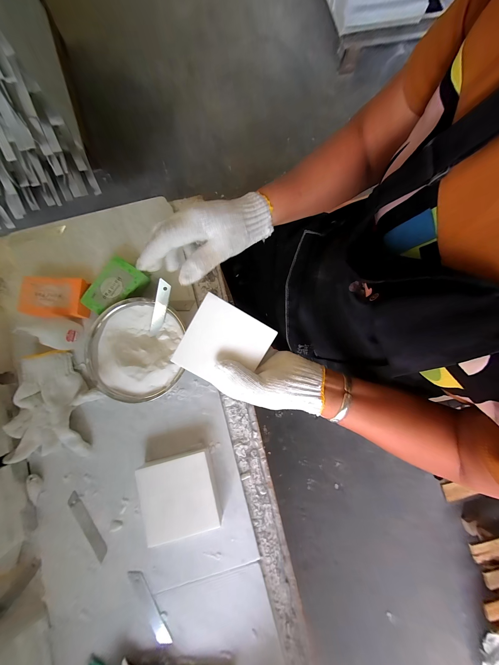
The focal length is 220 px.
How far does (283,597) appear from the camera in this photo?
0.327 m

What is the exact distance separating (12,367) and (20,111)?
1140 millimetres

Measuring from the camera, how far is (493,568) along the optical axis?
957mm

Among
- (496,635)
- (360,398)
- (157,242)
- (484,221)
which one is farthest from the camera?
(496,635)

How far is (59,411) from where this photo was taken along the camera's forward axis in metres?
0.330

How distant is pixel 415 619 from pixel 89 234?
1.903 metres

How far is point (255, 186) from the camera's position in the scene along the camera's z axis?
136.5 centimetres

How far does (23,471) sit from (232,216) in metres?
0.468

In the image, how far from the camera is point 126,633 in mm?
311

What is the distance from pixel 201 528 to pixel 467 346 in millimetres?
368

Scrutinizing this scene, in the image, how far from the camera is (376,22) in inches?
51.22

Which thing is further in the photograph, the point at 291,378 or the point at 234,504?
the point at 234,504

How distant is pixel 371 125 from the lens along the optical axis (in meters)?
0.271

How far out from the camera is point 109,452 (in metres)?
0.343

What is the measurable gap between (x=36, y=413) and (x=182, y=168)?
1779 millimetres

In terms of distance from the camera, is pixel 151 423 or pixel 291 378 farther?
pixel 151 423

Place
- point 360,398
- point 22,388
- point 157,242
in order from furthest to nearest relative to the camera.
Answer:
point 22,388
point 360,398
point 157,242

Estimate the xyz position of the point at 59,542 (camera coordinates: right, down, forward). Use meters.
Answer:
(-0.278, 0.307, 0.325)

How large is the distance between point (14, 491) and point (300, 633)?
45.7 cm

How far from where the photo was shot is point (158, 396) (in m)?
0.317

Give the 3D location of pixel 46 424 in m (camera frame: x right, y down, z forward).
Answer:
(-0.303, 0.138, 0.333)

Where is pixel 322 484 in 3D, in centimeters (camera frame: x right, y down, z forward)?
(36.1, 75.1, 110.2)

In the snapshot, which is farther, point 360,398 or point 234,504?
point 234,504
